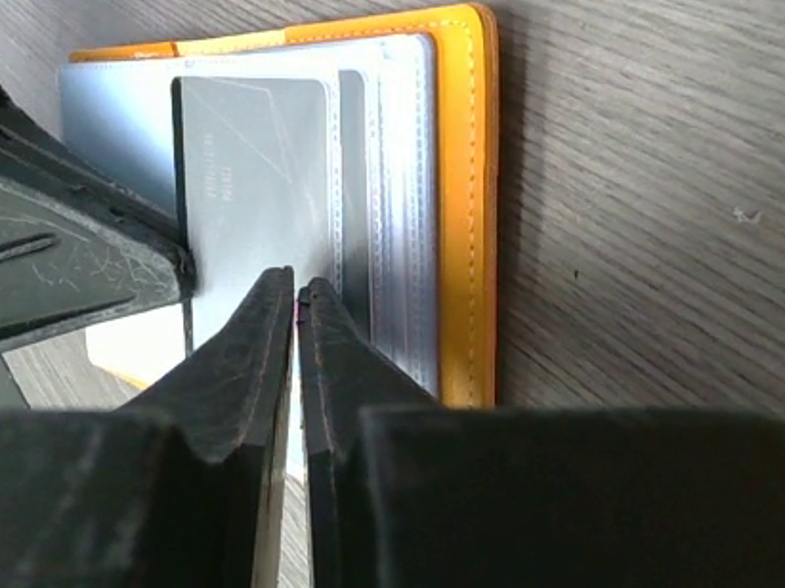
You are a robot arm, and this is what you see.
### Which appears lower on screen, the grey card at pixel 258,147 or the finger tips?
In the picture, the finger tips appear lower than the grey card at pixel 258,147.

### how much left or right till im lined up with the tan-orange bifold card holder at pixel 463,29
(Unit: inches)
Estimate: 1.1 inches right.

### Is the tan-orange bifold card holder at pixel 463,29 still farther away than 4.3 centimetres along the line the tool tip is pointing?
no

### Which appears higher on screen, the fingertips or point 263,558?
The fingertips are higher in the picture.

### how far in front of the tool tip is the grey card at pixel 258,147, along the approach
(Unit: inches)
1.2 inches or so.

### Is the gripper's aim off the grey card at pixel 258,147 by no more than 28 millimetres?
yes

